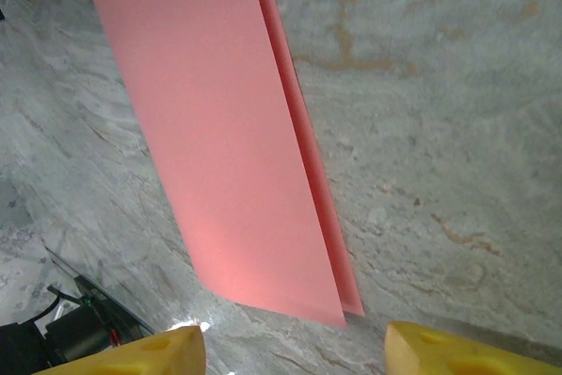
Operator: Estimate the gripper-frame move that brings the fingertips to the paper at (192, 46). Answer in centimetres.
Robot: 3.4 cm left; 6.7 cm up; 6.4 cm forward.
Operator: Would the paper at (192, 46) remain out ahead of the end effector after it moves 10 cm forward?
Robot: No.
